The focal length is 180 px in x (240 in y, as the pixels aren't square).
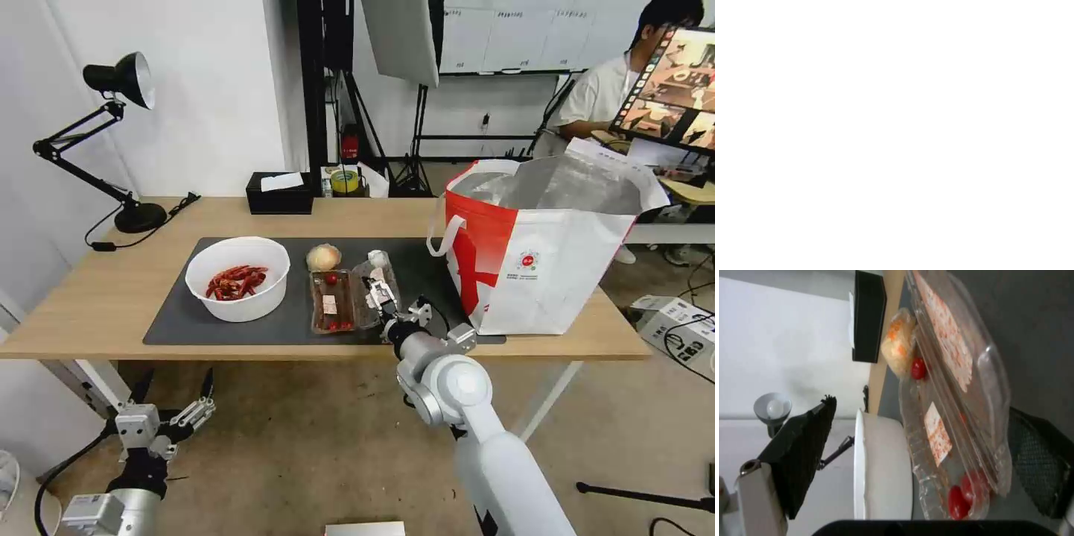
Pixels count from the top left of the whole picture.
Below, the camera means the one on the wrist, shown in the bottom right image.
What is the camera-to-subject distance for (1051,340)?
0.120 m

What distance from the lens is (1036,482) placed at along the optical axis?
7.9cm

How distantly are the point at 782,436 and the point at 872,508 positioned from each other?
0.237 meters

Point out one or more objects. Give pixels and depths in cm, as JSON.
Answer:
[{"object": "tray", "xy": [948, 392], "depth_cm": 20.6}]

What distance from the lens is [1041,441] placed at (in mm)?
77

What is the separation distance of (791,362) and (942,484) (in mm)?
771

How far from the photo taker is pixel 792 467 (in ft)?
0.263

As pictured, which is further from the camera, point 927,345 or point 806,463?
point 927,345

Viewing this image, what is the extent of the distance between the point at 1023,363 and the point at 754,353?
2.887 ft

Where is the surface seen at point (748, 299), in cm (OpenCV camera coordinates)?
(-49.4, -25.4, 59.5)

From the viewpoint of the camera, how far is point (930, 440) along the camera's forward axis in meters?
0.247

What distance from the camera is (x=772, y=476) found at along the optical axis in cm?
7.3

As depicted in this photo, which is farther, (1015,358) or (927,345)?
(927,345)

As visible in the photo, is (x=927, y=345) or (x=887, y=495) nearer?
(x=927, y=345)

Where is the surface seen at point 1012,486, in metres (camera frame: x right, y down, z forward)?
(0.092, 0.051, 0.144)

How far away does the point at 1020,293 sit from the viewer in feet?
0.462

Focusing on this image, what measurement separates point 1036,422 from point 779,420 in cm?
82.0

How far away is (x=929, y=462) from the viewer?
23.4 cm
